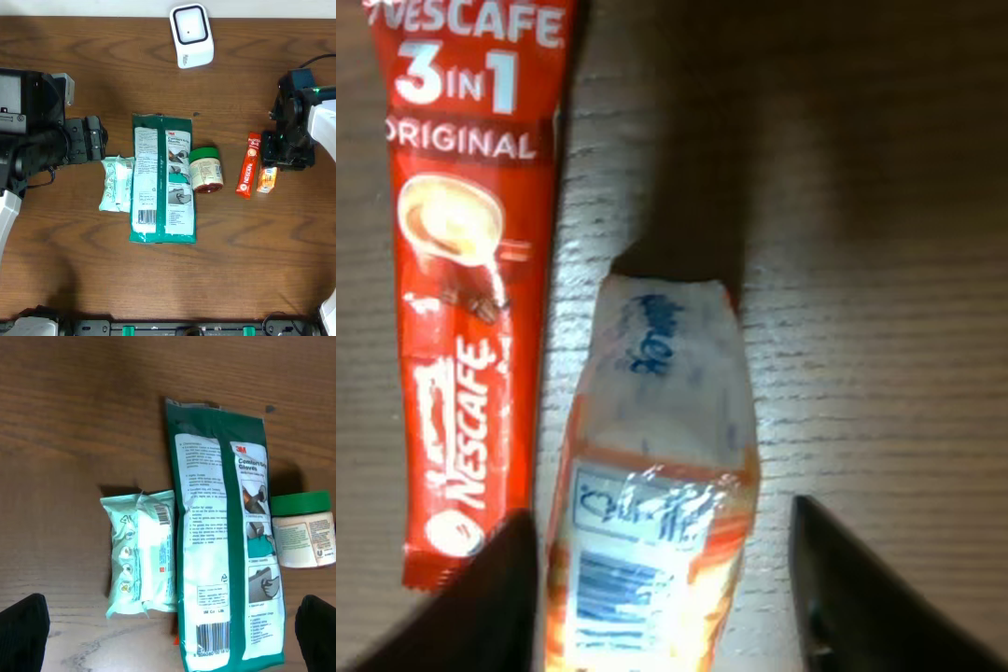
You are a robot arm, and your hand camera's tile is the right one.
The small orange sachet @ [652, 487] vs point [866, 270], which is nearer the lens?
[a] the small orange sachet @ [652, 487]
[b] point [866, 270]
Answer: [a]
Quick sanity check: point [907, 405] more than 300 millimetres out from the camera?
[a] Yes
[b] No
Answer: [b]
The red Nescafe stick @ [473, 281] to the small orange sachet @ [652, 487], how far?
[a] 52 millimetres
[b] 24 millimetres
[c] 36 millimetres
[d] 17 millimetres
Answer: [a]
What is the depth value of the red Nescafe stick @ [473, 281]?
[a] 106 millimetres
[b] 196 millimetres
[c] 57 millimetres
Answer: [a]
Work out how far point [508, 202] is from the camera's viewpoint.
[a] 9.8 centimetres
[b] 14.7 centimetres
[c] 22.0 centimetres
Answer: [a]
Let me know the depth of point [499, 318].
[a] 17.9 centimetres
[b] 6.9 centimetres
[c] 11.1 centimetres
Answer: [c]
